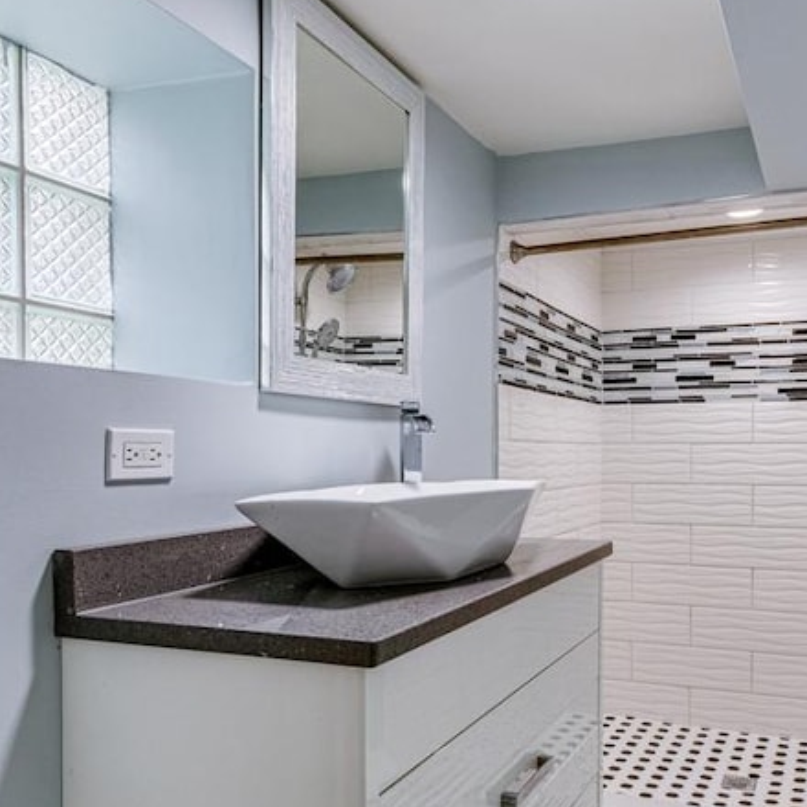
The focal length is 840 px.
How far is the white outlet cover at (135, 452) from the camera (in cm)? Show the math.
Edge pixels: (105, 456), (175, 456)
Real size: about 10.9 cm
Size in pixels = 175 - 105 = 70 px
Depth = focal length * real size / size in pixels = 840 * 10.9 / 70 = 130.8 cm
